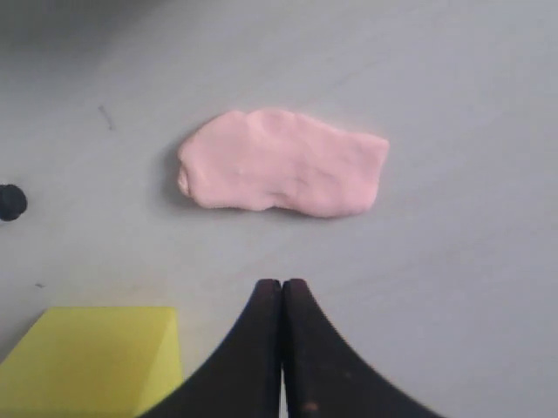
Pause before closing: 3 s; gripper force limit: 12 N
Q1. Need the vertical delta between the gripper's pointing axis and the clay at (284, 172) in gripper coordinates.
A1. 2.1 cm up.

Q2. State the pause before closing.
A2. 3 s

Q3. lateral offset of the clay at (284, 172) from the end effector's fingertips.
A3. 0.2 cm to the right.

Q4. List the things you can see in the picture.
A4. There is a soft-looking pink piece, a yellow block-shaped object, a small dark round object and dark gripper fingers on a pale surface.

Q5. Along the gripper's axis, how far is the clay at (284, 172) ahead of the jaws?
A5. 6.3 cm.

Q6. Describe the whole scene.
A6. A camera looks down at a pale grey surface with a few objects spread across it. A flat, irregular pink piece lies near the upper middle, a yellow boxy object sits at the lower left, and a small black round thing is at the left edge. Dark gripper fingers reach in from the bottom.

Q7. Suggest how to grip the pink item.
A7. Gently, with a light pinch across its narrow side.

